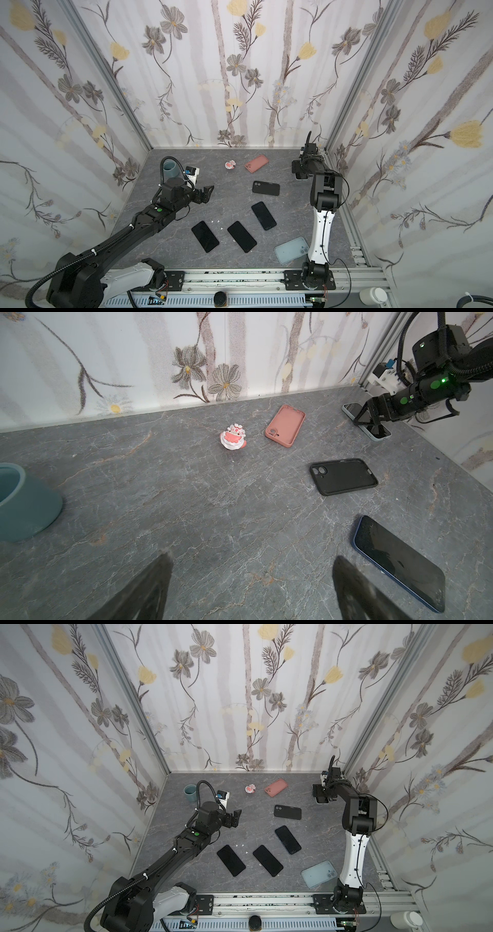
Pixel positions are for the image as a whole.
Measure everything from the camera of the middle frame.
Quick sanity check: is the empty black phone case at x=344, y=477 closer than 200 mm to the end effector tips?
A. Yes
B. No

B. No

